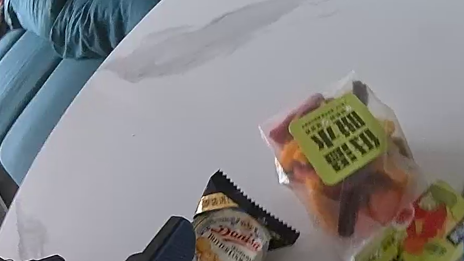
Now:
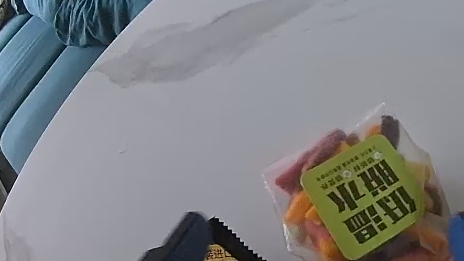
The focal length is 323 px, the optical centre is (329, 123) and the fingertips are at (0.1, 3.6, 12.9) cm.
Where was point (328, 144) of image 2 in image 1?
[310, 104]
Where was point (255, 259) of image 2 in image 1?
[253, 208]
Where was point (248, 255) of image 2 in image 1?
[247, 203]
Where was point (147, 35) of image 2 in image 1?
[150, 37]
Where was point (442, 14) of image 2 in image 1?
[414, 9]
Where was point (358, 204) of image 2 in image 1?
[334, 143]
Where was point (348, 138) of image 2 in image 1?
[327, 99]
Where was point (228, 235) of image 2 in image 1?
[230, 186]
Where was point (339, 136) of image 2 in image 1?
[319, 98]
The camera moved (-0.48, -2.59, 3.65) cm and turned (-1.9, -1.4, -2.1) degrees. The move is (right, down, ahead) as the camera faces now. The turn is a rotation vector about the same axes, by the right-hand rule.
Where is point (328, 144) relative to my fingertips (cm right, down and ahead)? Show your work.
In image 1: (310, 104)
Lens distortion: small
With the camera's turn undone = (310, 104) rotated by (1.9, 1.4, 2.1) degrees = (319, 93)
Disparity in y = 93 - 144 = -51 px
Pixels from centre = 93 - 123 = -30 px
Depth = (focal length * move down - pixels from centre * move ahead) / disparity = (323 * (-2.59) - (-30) * 3.65) / (-51) = (-836.57 - (-109.5)) / (-51) = -727.07 / (-51) = 14.3 cm
Right of the camera = (x - centre x) * depth / focal length = (328 - 329) * 14.3 / 323 = 0.0 cm
Down from the camera = (y - centre y) * depth / focal length = (144 - 123) * 14.3 / 323 = 0.9 cm
From the fingertips = (right, down, depth) - fingertips = (0.0, 0.9, 14.3) - (0.1, 3.6, 12.9) = (-0.1, -2.7, 1.4) cm
If I closed now, would that point be between the fingertips? no
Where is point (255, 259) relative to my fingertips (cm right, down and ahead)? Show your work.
In image 1: (253, 208)
Lens distortion: too large to triangulate
Depth ≈ 14.3 cm
Right of the camera ≈ -3.6 cm
Down from the camera ≈ 6.6 cm
From the fingertips = (right, down, depth) - fingertips = (-3.6, 6.6, 14.3) - (0.1, 3.6, 12.9) = (-3.7, 3.0, 1.4) cm
If I closed now, would that point be between the fingertips? no
